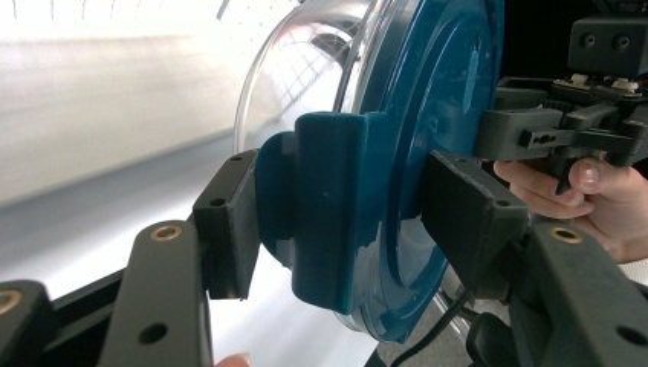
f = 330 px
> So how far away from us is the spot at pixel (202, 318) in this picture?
55 millimeters
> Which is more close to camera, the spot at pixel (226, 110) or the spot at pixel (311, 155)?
the spot at pixel (311, 155)
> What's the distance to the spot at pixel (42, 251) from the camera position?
233 millimeters
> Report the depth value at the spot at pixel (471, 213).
86 millimeters
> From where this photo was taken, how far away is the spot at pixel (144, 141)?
299 millimeters
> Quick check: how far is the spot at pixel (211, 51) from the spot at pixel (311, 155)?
370 millimeters
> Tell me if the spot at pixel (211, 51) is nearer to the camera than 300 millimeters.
no
